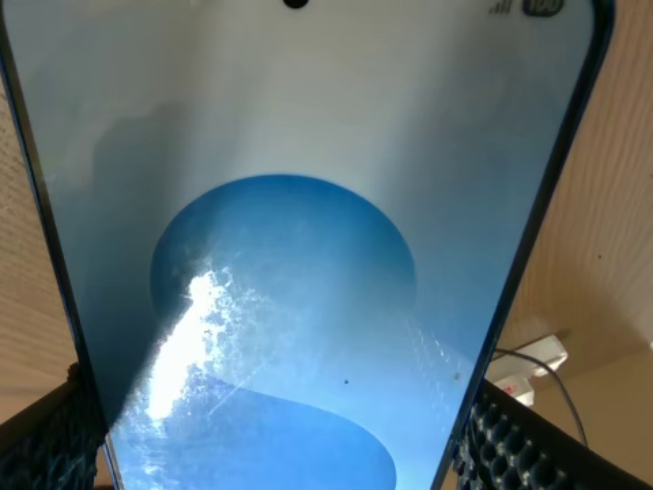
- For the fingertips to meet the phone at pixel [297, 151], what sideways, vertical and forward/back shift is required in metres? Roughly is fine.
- Move 0.00 m right, 0.06 m up and 0.01 m back.
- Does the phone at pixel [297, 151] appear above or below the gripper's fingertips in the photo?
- The phone at pixel [297, 151] appears above the gripper's fingertips in the photo.
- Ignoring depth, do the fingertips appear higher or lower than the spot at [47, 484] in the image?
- The fingertips are higher in the image.
